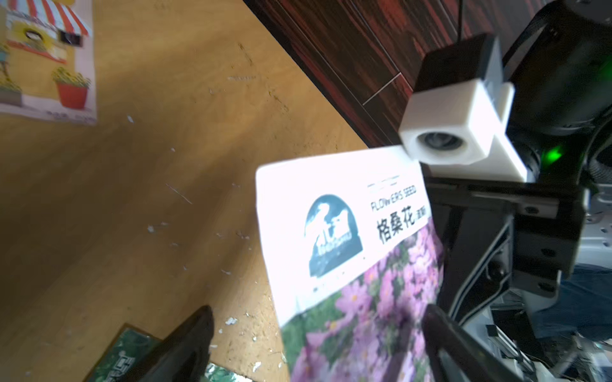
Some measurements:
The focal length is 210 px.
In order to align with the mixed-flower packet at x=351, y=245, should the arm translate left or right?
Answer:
Right
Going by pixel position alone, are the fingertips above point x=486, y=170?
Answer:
No
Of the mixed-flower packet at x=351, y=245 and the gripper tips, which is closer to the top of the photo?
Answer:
The mixed-flower packet at x=351, y=245
